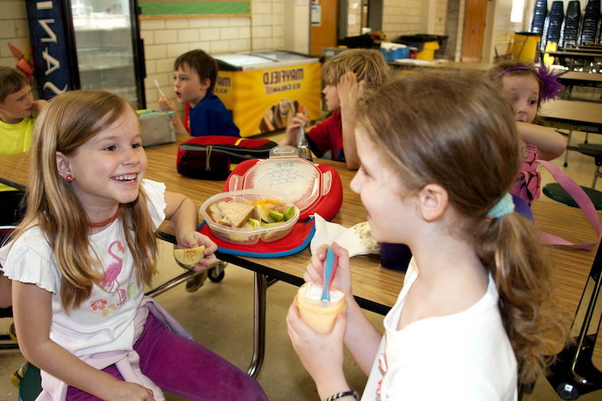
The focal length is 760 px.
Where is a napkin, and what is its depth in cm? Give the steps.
Position in the image: (344, 236)
Opposite edges: (315, 231), (378, 244)
Apparent span = √((378 − 315)² + (244 − 231)²) = 64 px
Actual span ≈ 15.0 cm
Depth = focal length × actual span ÷ apparent span = 760 × 15.0 ÷ 64 = 178.1 cm
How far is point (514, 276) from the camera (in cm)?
125.6
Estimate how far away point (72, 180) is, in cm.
164.8
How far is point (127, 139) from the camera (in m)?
1.668
